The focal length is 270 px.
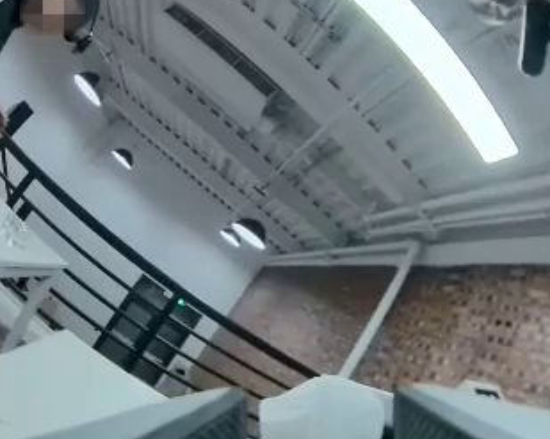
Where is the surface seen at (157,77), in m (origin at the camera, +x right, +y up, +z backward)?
(-1.613, 1.959, -3.423)

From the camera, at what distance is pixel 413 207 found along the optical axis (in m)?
2.072

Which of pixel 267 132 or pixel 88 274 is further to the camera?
pixel 88 274

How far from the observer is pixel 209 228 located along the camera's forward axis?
4967mm

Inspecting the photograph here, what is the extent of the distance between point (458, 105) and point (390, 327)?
180.9 cm

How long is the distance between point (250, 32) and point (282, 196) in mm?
2238

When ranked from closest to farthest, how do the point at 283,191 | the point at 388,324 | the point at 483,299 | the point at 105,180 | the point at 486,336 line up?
the point at 486,336, the point at 483,299, the point at 388,324, the point at 283,191, the point at 105,180

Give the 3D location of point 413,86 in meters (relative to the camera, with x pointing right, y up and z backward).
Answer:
(0.942, 0.968, -1.666)

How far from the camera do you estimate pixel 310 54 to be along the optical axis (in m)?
2.022

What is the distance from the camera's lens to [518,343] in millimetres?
1046

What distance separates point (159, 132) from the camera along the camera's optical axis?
4701mm

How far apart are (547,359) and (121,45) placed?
5.380 meters

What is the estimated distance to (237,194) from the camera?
4999mm

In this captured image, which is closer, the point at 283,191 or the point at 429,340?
the point at 429,340

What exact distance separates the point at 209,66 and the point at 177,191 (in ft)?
9.620

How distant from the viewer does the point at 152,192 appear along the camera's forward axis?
4807 millimetres

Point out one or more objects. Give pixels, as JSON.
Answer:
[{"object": "crumpled white paper tissue", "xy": [331, 425]}]

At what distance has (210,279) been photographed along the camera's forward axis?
4.808 meters
